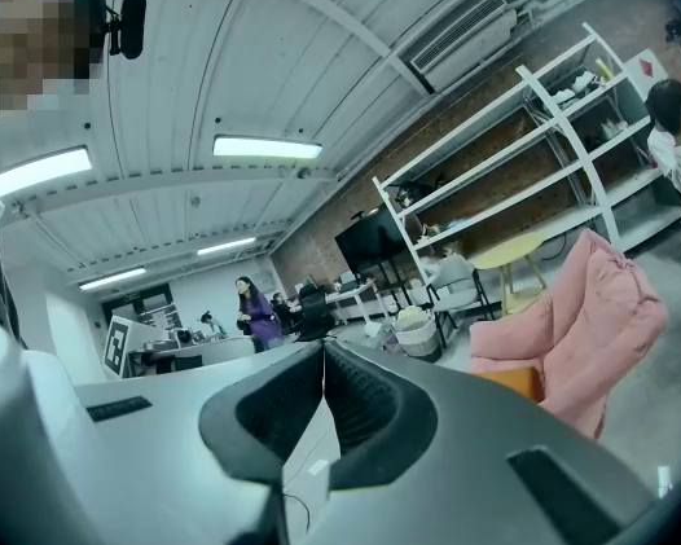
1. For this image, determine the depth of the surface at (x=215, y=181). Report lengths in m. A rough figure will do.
~1.9 metres.
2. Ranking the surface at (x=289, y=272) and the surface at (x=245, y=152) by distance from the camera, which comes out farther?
The surface at (x=289, y=272).
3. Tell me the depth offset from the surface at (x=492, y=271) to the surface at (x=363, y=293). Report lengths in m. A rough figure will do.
~1.7 metres.
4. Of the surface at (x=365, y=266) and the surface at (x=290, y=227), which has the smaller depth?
The surface at (x=365, y=266).
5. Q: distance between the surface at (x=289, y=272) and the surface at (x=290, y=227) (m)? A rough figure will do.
~1.5 metres.
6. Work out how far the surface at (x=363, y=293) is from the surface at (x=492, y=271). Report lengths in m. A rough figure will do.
~2.3 metres.
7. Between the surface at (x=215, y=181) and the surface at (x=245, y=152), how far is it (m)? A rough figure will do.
~0.7 metres.
